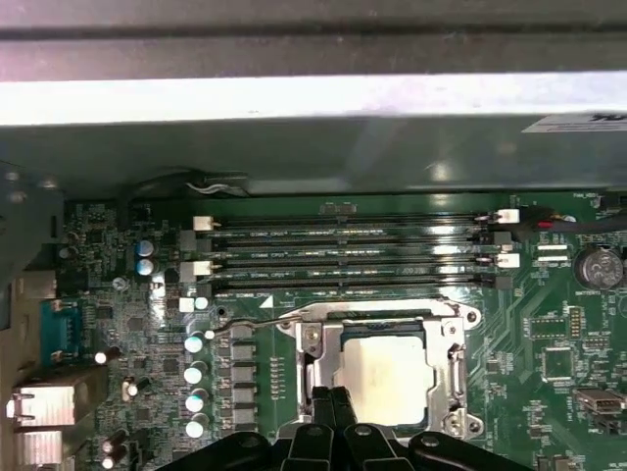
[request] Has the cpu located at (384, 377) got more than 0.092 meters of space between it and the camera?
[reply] yes
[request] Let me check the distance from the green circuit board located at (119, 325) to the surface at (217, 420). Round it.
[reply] approx. 0.07 meters
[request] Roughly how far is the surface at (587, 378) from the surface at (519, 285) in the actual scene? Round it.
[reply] approx. 0.06 meters
